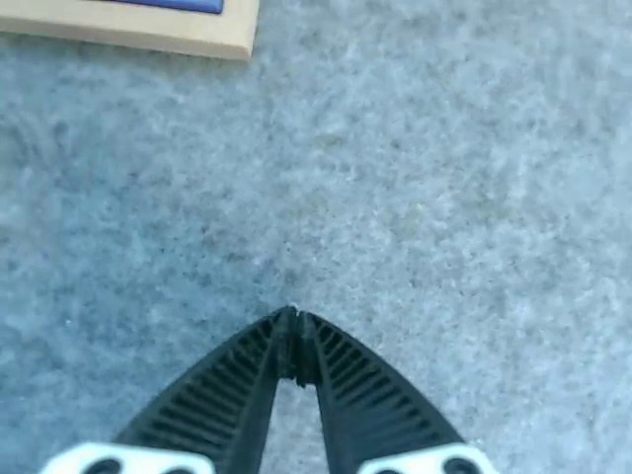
The camera's distance to the spot at pixel <614, 338> comes out to 14 cm.
The camera is separated from the wooden tray at <148, 40> by 14 cm.
The straight-line distance between the spot at pixel <423, 124> and the wooden tray at <148, 40> is 9 cm.
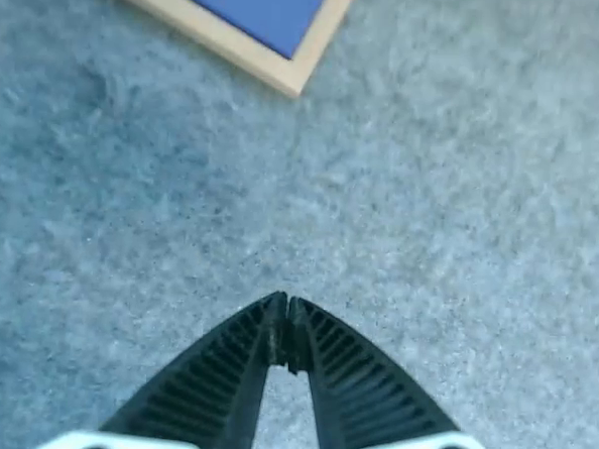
The camera's distance to the carpet at <469, 181> comes out to 21 cm.
The camera is separated from the spot at pixel <509, 143> by 21 cm.
The straight-line distance between the carpet at <469, 181> and the spot at pixel <313, 296> is 9 cm.
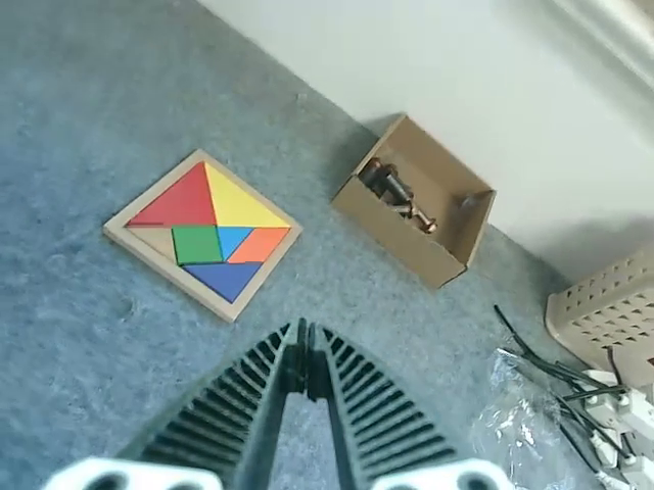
The camera's distance to the white perforated basket at <612, 312> comes out to 50 cm.
The camera is separated from the box at <419, 212> by 52 cm.
The straight-line distance between the box at <419, 212> and the white perforated basket at <612, 312> is 23 cm.
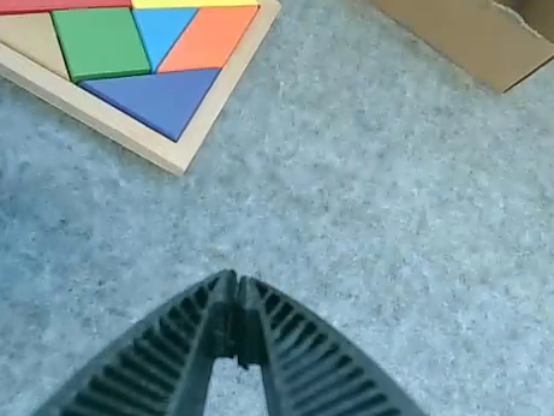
The camera's distance to the tray at <198, 141> comes out to 25 cm.
The camera is separated from the spot at pixel <91, 206> by 22 cm.
The straight-line distance between the spot at pixel <240, 21> and the tray at <198, 141> is 8 cm.
